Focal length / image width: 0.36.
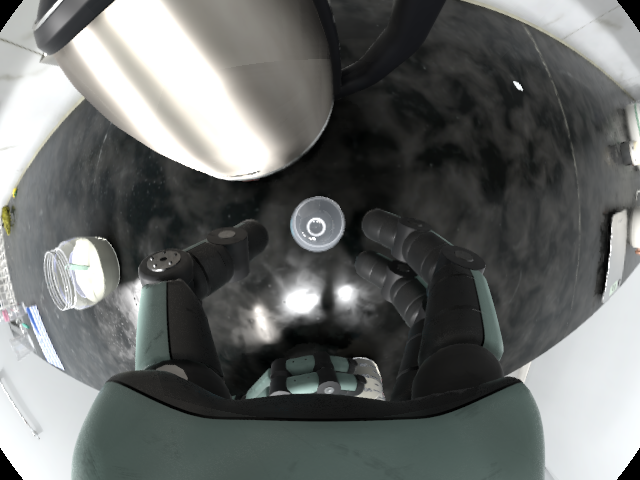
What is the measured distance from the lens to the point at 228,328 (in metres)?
0.238

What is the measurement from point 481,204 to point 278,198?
0.219 m

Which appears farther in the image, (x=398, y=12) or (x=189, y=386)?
(x=398, y=12)

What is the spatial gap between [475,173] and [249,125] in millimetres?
231

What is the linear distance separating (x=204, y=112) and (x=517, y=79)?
1.264ft

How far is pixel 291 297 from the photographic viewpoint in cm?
23.0

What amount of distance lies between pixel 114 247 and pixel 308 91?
319 millimetres

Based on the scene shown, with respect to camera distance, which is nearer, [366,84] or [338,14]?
[366,84]

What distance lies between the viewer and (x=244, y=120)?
3.75 inches

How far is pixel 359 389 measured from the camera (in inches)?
6.78

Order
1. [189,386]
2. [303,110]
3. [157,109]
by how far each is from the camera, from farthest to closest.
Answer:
[303,110]
[157,109]
[189,386]

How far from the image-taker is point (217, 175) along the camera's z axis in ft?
0.566

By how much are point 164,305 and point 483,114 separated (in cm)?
32.5

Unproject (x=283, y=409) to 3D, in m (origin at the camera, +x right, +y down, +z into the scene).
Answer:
(-0.006, 0.026, 0.028)

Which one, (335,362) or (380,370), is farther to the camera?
(380,370)

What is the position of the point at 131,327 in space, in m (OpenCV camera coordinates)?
(-0.285, 0.132, 0.247)

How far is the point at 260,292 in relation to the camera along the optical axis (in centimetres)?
23.0

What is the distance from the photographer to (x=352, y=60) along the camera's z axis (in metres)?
0.192

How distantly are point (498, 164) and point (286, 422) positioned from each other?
0.985 ft

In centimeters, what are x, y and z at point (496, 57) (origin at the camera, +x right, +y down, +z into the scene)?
(24.5, -25.3, 17.8)

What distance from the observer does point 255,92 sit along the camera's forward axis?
0.269ft

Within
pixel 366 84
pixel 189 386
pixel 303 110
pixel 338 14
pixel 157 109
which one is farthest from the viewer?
pixel 338 14

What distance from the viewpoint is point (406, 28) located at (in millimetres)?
82
